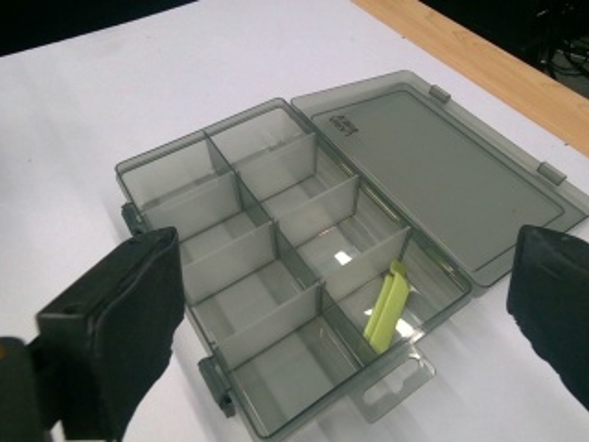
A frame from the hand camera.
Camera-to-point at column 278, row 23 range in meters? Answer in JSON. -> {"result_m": 0.448}
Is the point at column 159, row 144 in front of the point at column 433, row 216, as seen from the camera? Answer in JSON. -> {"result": false}
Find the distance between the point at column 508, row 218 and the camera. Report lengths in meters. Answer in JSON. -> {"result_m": 0.273}
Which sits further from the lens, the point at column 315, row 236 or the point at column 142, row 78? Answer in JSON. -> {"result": "point at column 142, row 78"}
